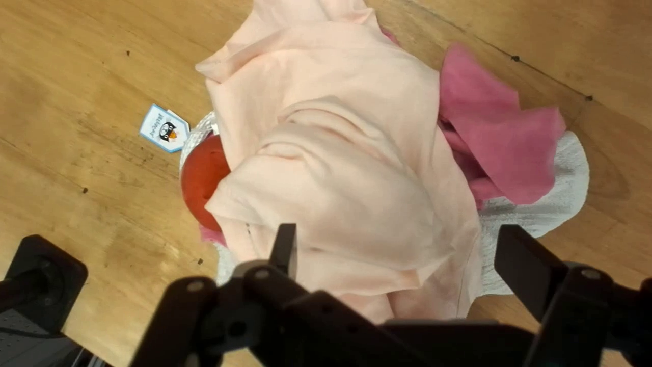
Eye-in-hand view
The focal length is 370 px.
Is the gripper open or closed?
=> It is open.
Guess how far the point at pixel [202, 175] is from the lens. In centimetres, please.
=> 28.9
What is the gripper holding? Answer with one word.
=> Nothing
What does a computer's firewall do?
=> It filters network traffic.
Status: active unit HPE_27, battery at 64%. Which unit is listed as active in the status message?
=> HPE_27
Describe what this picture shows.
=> A black gripper is over a pile of peach, pink and white fabric on a wooden surface, with a red object and a small white and blue tag sticking out at one side.
